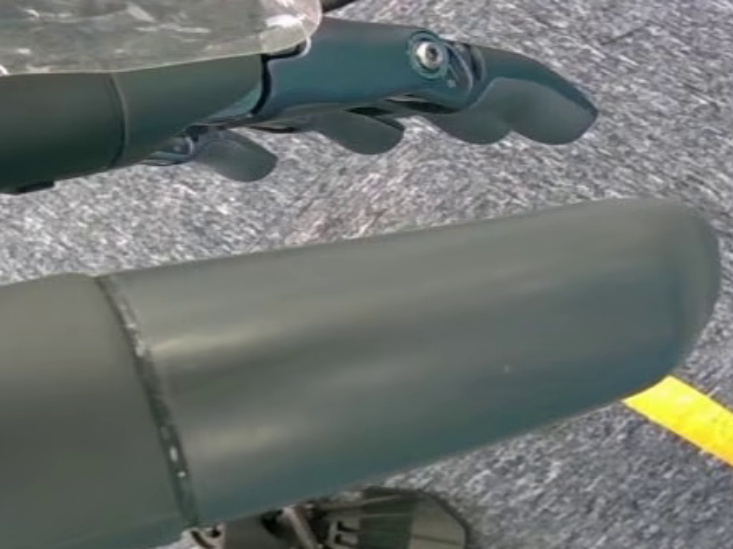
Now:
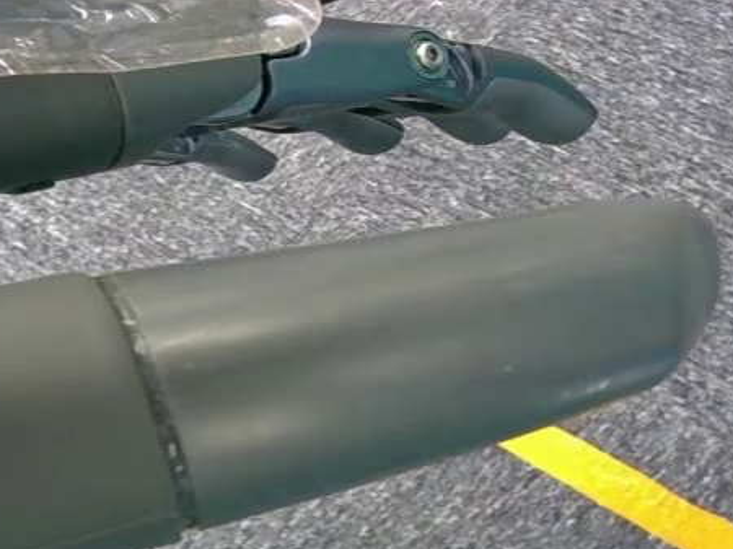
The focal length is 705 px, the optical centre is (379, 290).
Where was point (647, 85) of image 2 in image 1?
out of view
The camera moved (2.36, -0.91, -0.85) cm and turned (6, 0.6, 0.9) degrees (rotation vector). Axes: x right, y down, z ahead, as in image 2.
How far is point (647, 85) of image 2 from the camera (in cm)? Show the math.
Match in image 1: out of view, so can't triangulate
Depth by eye ≈ 38.9 cm
